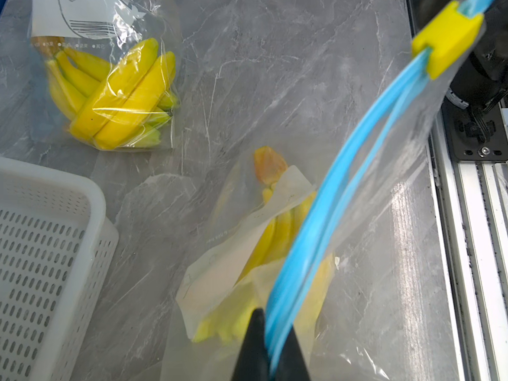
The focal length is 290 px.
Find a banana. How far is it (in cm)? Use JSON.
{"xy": [134, 111], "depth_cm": 35.5}
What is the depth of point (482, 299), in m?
0.325
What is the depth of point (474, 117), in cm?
38.1
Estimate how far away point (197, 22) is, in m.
0.486
